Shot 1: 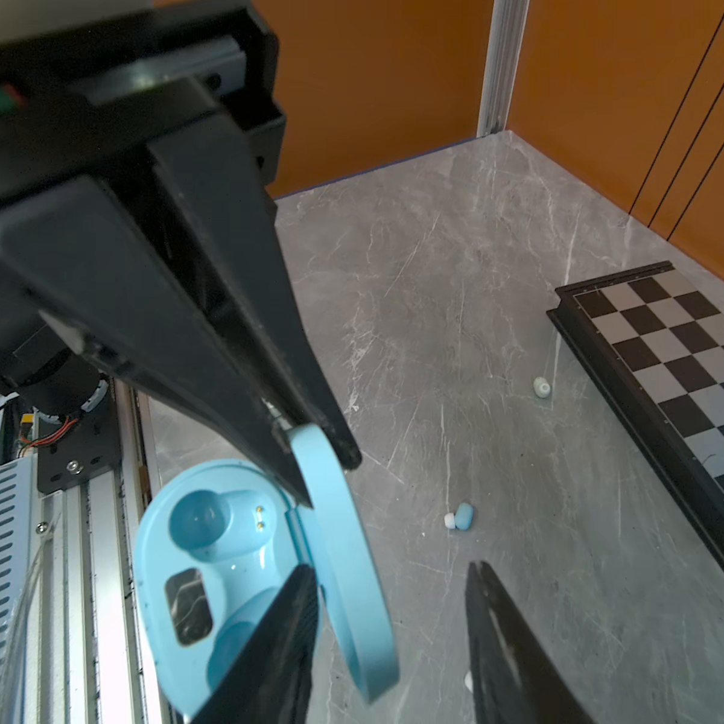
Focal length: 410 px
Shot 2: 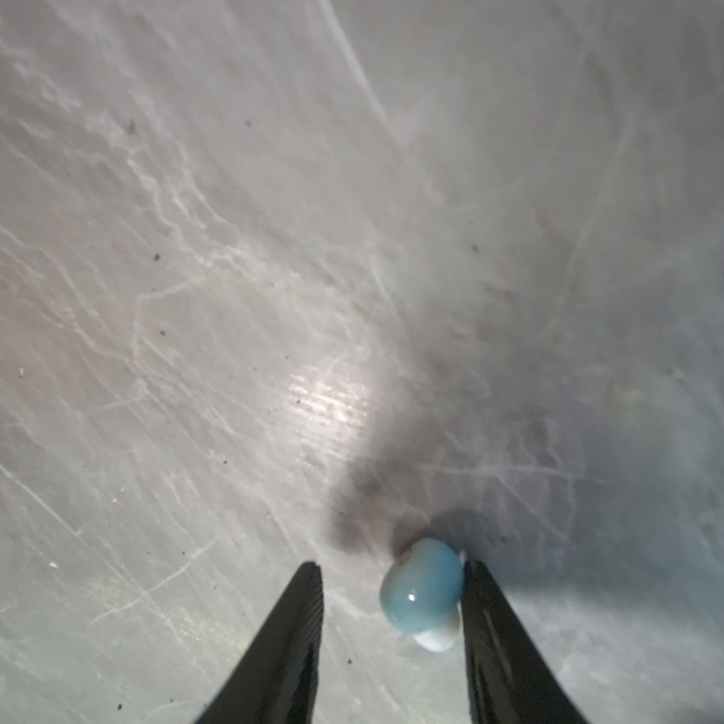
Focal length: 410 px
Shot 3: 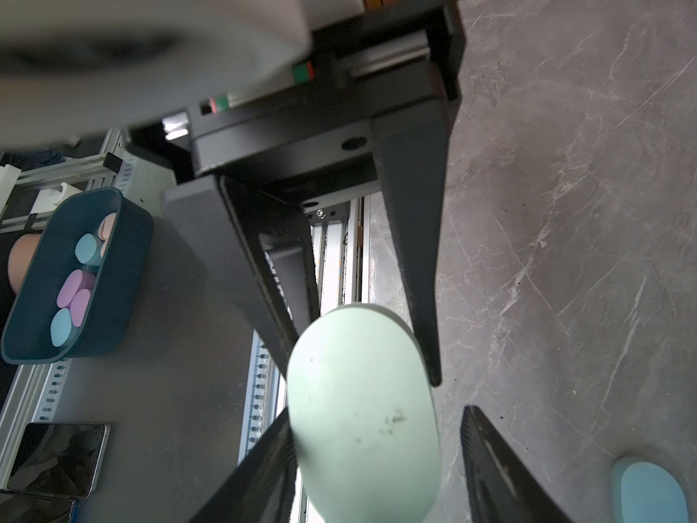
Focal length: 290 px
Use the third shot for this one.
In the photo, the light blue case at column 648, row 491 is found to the right of the gripper.
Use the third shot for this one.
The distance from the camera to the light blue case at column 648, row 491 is 22 cm.
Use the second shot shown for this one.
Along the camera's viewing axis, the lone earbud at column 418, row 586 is 9 cm out.
